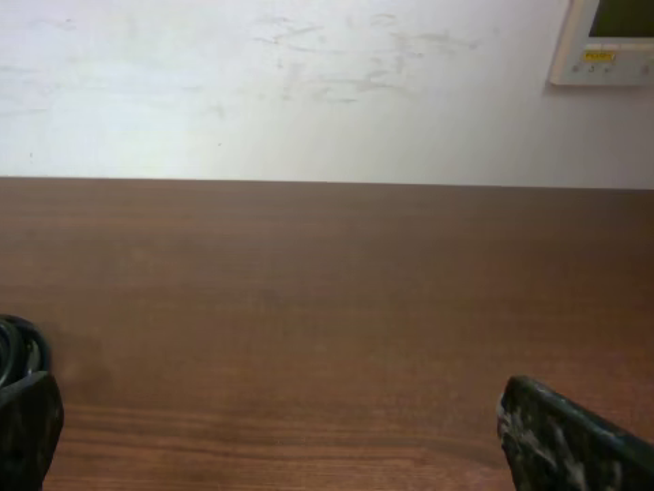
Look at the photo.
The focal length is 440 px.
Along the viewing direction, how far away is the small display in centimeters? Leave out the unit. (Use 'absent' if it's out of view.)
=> 57.4
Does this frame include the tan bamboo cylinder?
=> No.
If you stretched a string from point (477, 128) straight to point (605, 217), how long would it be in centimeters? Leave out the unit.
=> 19.6
